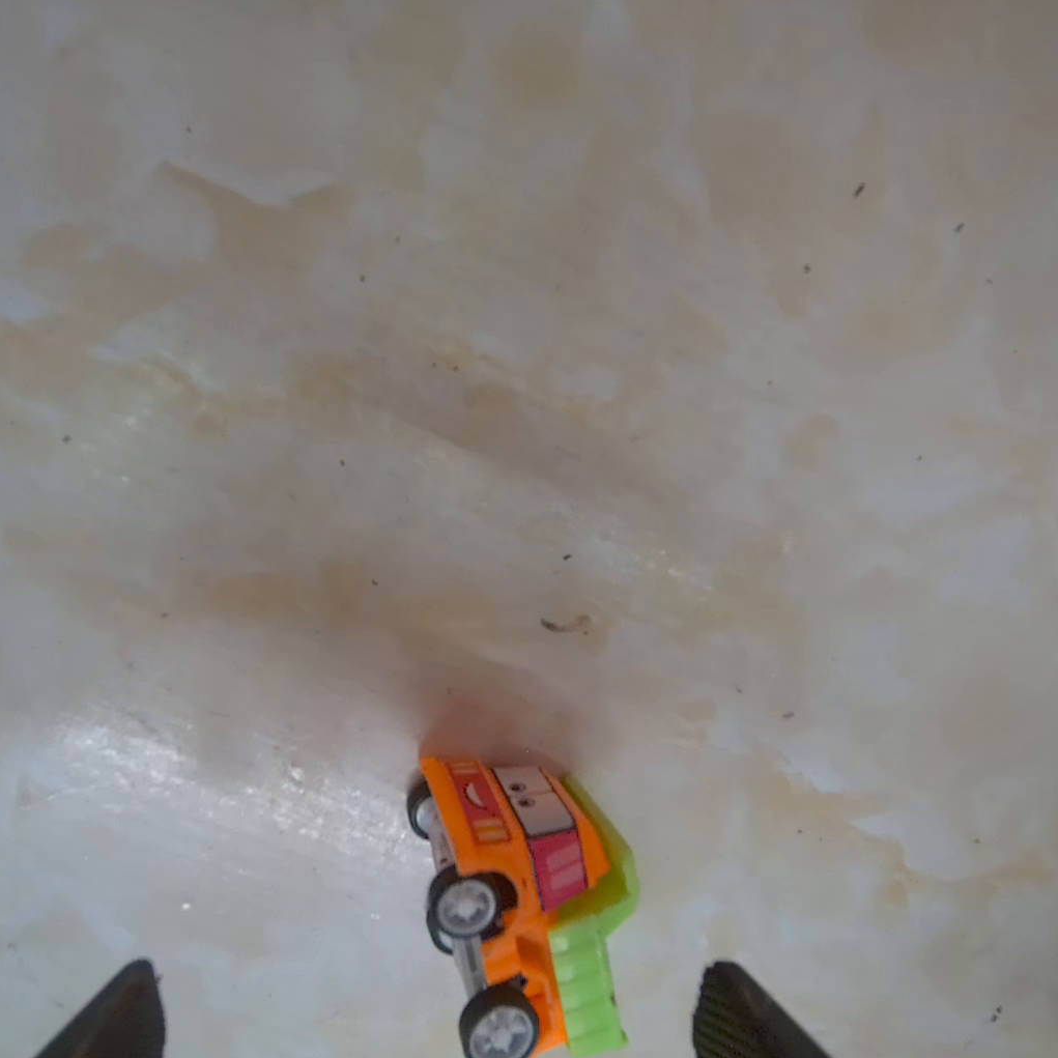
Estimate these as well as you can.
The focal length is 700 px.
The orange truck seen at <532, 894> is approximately 3 centimeters in width.
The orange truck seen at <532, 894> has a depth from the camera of 11 centimeters.
